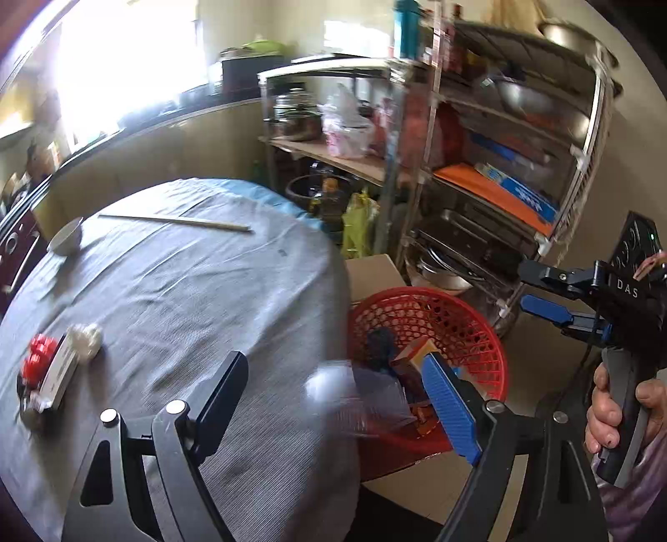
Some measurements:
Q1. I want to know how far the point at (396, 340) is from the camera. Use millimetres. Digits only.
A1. 397

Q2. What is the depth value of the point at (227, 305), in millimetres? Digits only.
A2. 283

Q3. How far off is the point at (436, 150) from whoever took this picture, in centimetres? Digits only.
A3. 60.2

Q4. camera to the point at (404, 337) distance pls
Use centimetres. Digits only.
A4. 42.5

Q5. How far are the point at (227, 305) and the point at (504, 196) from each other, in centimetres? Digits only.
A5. 57.0

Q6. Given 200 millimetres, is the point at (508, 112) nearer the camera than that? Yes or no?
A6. No

